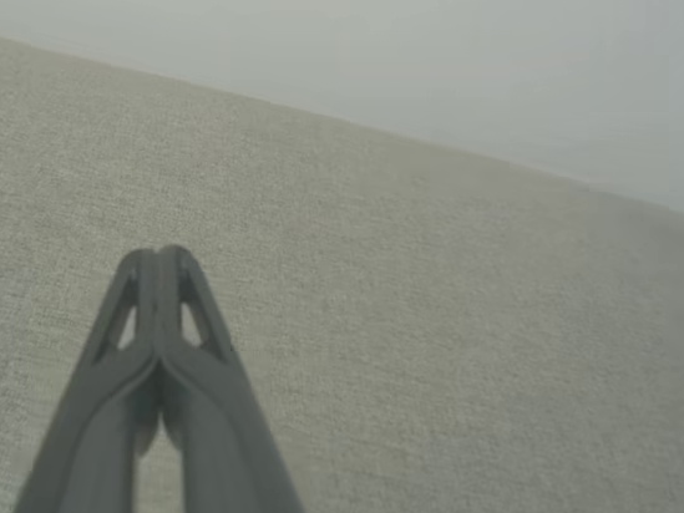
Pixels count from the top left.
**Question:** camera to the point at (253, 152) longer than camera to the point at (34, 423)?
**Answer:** yes

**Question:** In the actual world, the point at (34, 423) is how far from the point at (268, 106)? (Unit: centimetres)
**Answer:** 35.0 cm

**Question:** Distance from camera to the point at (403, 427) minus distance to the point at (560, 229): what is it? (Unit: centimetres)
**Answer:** -19.1 cm

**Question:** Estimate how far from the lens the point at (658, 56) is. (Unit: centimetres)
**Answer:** 72.2 cm

